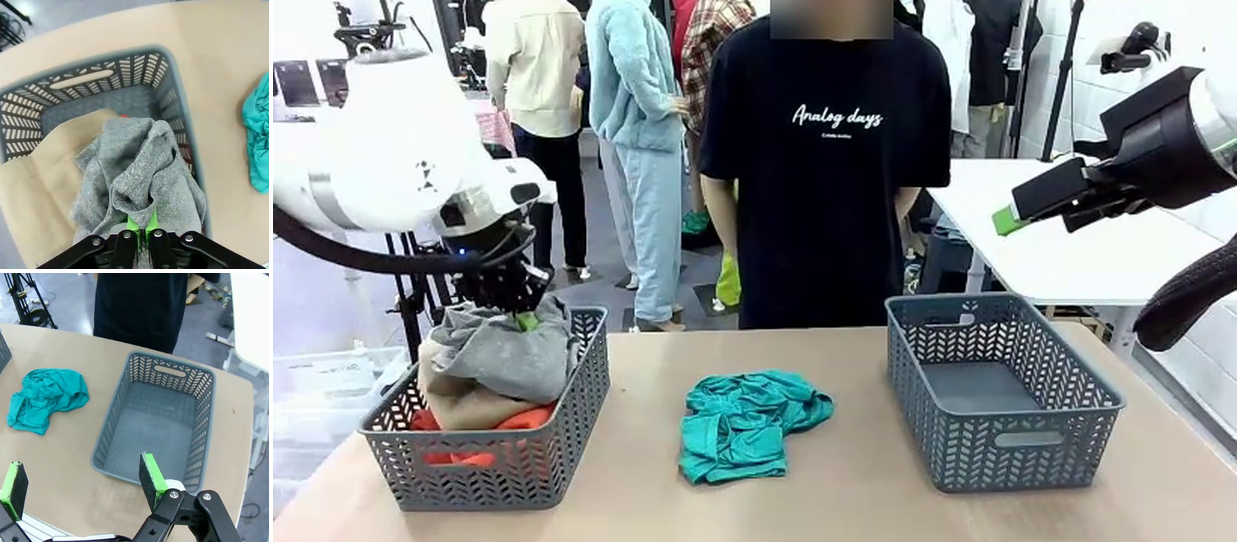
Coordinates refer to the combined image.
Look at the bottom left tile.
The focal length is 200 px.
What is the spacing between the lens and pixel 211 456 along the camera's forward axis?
1.630ft

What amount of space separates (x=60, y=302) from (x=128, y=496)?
2324 millimetres

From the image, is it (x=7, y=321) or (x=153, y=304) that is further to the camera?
(x=7, y=321)

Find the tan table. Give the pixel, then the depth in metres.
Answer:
(74, 480), 0.463 metres

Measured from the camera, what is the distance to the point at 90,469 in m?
0.48

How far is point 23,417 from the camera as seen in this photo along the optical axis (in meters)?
0.50

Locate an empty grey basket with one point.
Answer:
(112, 440)

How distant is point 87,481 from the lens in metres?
0.46

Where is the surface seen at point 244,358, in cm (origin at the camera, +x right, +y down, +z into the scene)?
(40.8, -18.0, 66.4)

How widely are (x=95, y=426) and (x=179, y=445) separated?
8.77 inches

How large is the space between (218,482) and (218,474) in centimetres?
2.2

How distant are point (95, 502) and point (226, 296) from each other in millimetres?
2856

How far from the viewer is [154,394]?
0.57 meters

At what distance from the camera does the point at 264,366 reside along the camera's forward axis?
2.153 ft

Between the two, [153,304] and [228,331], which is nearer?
[153,304]

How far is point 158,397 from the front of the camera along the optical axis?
563mm

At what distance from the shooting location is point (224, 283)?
2437 millimetres

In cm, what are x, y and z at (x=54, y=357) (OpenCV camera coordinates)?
(-26.1, -16.5, 62.2)

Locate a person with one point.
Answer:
(137, 306)

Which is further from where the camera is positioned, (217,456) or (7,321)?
(7,321)

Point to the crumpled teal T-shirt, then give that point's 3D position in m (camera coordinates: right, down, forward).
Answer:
(45, 399), at (-0.245, -0.023, 0.526)
